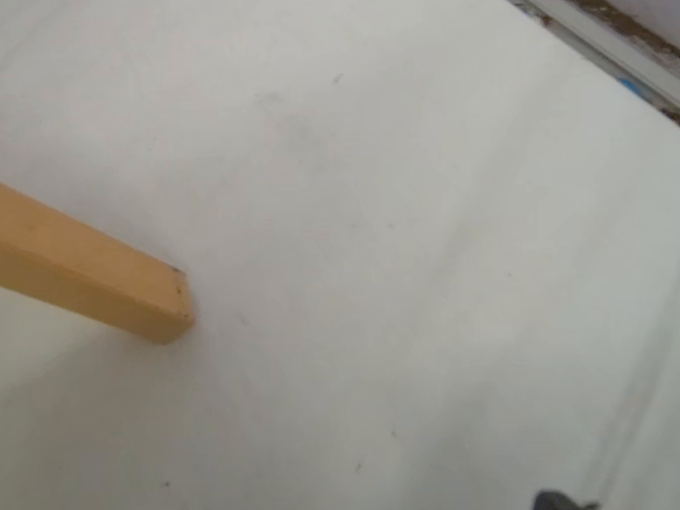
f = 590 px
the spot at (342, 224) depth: 20.2 cm
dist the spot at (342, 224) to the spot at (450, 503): 8.3 cm
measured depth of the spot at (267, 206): 20.8 cm
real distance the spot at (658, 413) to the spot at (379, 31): 16.1 cm
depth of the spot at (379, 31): 24.9 cm
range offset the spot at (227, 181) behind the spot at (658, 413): 4.5 cm
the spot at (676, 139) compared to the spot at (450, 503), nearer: the spot at (450, 503)
